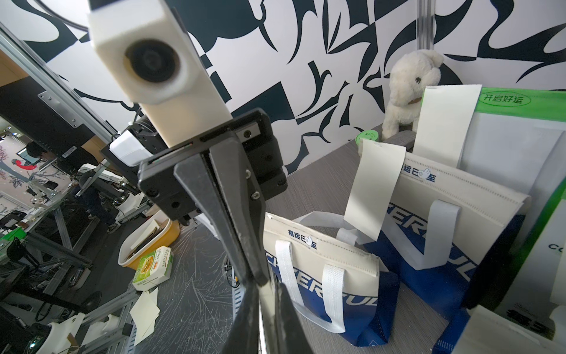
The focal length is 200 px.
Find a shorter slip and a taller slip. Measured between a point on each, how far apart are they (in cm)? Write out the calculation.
Shorter slip: at (374, 189), depth ≈ 31.1 cm
Taller slip: at (444, 126), depth ≈ 32.5 cm
Difference in the image plane ≈ 15.7 cm
Depth difference = 32.5 - 31.1 = 1.4 cm
Total distance = √(difference in the image plane² + depth difference²) = √(15.7² + 1.4²) = 15.8 cm
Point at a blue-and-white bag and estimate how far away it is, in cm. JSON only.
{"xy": [453, 209], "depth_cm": 23.1}
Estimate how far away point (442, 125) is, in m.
0.327
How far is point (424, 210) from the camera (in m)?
0.276
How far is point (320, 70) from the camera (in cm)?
65.4
